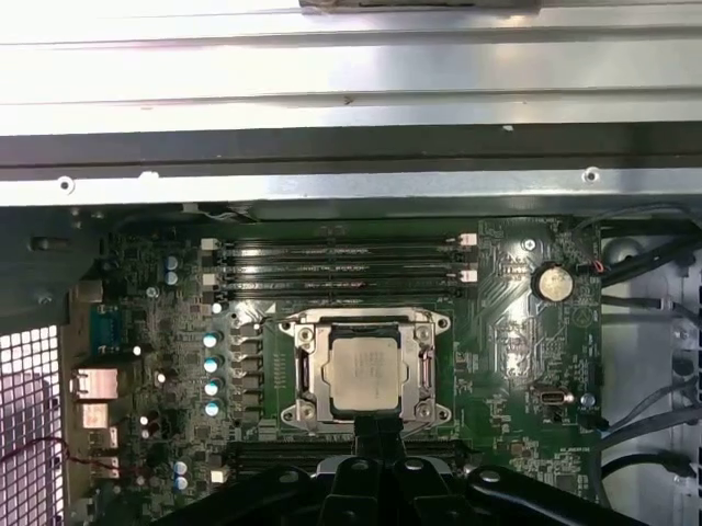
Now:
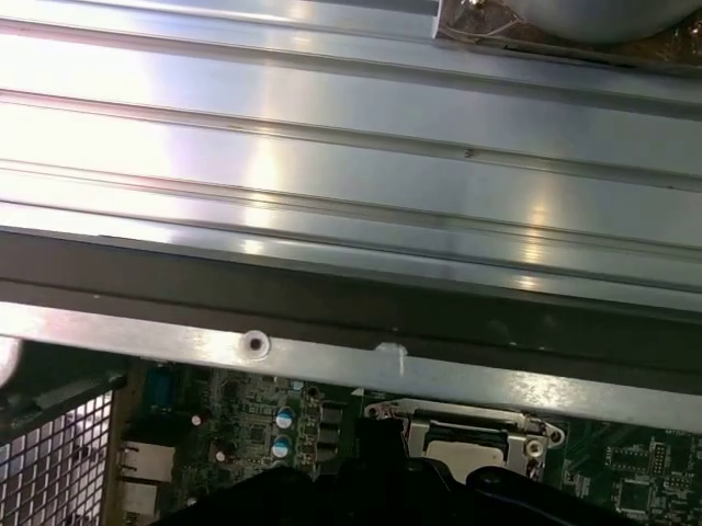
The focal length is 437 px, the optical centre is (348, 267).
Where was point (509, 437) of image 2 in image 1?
[400, 327]
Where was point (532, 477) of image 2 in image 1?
[426, 360]
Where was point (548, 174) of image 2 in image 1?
[414, 107]
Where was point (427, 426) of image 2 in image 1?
[329, 328]
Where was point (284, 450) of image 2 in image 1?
[214, 366]
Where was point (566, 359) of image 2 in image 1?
[259, 164]
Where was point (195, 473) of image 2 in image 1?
[147, 399]
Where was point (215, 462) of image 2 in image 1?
[160, 386]
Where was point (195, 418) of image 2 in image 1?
[136, 348]
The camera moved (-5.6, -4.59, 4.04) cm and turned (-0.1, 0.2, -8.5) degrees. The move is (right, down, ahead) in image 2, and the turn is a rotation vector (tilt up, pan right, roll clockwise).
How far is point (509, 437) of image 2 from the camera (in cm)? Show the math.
In image 1: (400, 327)
Lens distortion: small
Corrected for the turn = (400, 327) rotated by (0.1, -0.2, 8.5) degrees = (389, 333)
Shift in x = 389 - 509 = -120 px
Pixels from centre = 389 - 348 = 41 px
Depth = (focal length * move right - pixels from centre * move ahead) / shift = (437 * (-5.6) - 41 * 4.04) / (-120) = (-2447.2 - 165.64) / (-120) = -2612.84 / (-120) = 21.8 cm
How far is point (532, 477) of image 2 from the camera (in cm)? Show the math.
In image 1: (426, 360)
Lens distortion: small
Corrected for the turn = (426, 360) rotated by (0.1, -0.2, 8.5) degrees = (410, 370)
Shift in x = 410 - 532 = -122 px
Pixels from centre = 410 - 348 = 62 px
Depth = (focal length * move right - pixels from centre * move ahead) / shift = (437 * (-5.6) - 62 * 4.04) / (-122) = (-2447.2 - 250.48) / (-122) = -2697.68 / (-122) = 22.1 cm
